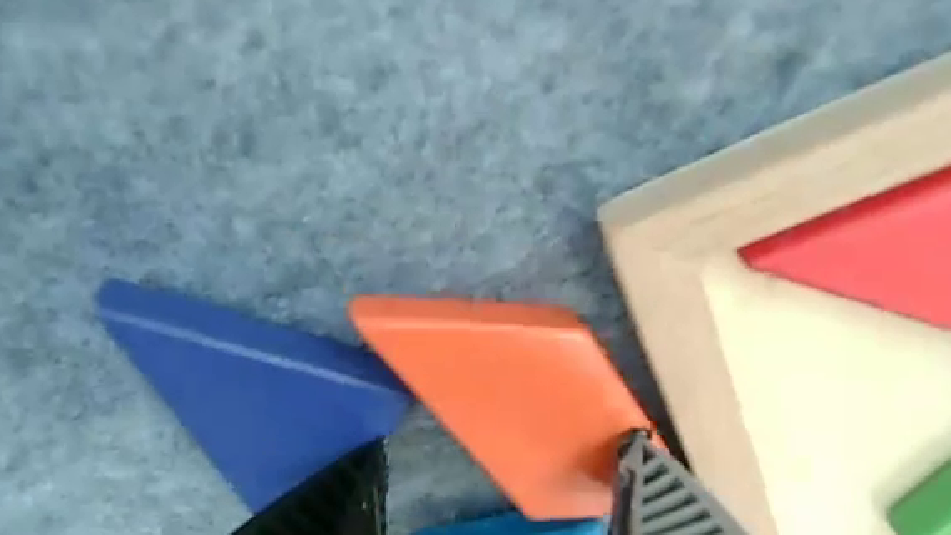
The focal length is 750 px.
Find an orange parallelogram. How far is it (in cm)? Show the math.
Pixel: (513, 378)
Edges: (451, 432), (578, 317)
Size in the image = sqrt((578 - 451)^2 + (432 - 317)^2) = 171 px
True size ≈ 2.4 cm
Depth = focal length * true size / size in the image = 750 * 2.4 / 171 = 10.5 cm
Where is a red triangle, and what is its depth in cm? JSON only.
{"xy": [878, 249], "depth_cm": 8.8}
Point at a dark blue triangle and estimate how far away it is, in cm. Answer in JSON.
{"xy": [276, 400], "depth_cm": 10.6}
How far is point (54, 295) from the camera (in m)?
0.10
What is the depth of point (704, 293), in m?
0.10
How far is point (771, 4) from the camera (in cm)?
8.0
